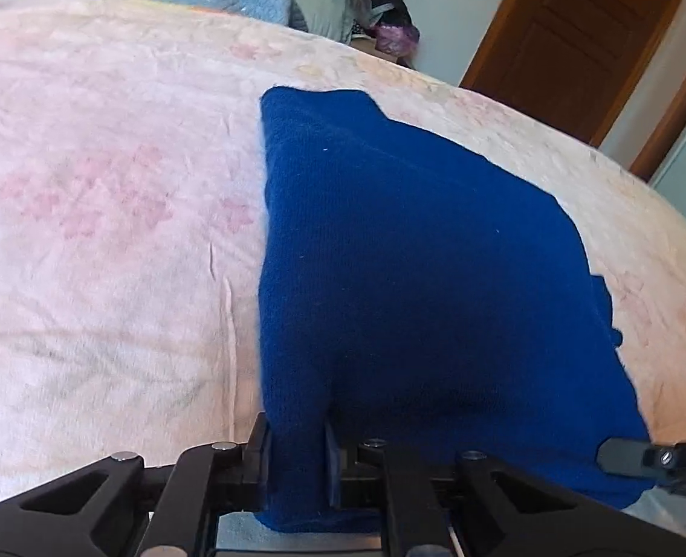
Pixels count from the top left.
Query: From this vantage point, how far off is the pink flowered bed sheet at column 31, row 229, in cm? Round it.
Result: 17
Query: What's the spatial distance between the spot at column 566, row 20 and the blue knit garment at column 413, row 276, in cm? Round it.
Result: 236
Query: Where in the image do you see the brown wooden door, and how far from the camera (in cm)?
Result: column 593, row 16, 175cm
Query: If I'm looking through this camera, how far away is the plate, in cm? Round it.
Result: no plate visible
